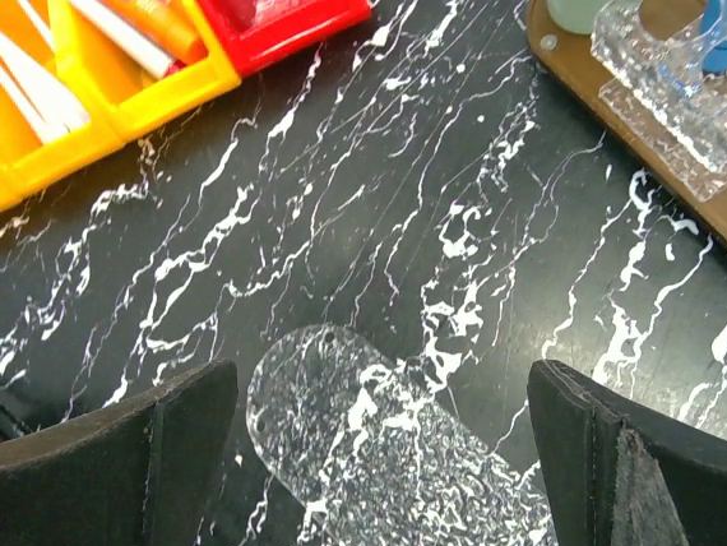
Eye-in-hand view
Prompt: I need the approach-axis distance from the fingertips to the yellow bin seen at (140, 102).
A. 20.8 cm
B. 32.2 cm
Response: B.

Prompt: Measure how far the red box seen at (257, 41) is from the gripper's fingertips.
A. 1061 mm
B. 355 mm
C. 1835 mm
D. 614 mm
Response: B.

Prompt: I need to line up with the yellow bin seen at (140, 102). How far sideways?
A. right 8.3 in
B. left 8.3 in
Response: B.

